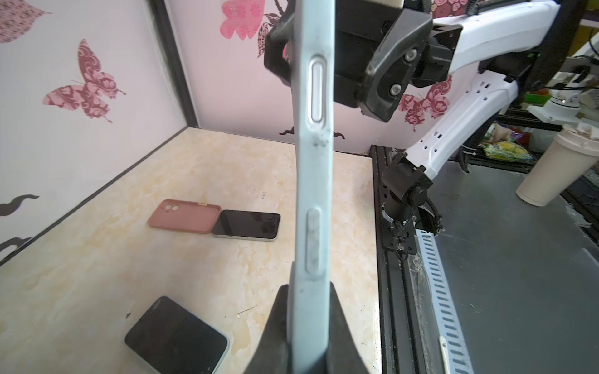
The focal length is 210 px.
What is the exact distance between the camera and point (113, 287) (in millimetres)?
375

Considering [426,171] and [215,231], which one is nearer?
[426,171]

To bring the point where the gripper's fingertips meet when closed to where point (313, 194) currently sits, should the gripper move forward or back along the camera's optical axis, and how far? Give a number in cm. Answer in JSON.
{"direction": "back", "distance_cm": 3.5}

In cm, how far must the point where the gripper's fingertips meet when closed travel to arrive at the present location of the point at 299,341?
3.6

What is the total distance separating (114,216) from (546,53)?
86.0 centimetres

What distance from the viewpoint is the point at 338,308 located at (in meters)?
0.076

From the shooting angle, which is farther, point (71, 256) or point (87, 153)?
point (87, 153)

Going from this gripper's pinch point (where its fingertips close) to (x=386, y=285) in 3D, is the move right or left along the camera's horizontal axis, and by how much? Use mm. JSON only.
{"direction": "right", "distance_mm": 160}

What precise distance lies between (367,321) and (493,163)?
2.301 feet

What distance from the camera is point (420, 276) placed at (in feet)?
1.347

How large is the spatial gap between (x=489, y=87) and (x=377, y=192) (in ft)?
1.023

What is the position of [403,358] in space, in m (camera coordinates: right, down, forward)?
(0.153, 0.257, 0.319)

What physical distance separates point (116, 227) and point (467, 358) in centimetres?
70.1

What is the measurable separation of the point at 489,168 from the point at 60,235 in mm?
1169

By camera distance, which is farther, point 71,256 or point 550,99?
point 550,99

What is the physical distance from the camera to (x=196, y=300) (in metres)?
0.365

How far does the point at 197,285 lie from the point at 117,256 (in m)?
0.184

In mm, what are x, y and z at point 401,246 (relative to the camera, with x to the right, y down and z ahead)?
(213, 139, 451)

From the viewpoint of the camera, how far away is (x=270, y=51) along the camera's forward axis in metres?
0.112

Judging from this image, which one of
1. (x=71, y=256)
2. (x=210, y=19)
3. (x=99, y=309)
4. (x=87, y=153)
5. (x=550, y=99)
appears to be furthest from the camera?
(x=550, y=99)

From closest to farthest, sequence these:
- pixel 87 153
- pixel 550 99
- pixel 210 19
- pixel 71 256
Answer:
pixel 71 256
pixel 87 153
pixel 210 19
pixel 550 99

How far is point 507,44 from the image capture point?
0.293 metres

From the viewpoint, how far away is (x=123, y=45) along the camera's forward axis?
1.987 ft

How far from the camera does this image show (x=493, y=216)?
536 mm

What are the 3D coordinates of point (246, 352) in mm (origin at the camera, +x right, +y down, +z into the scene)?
(-85, 247, 316)

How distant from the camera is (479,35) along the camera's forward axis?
26.4 cm

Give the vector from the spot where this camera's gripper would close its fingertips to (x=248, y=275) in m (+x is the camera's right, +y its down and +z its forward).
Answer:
(-0.103, 0.124, 0.306)
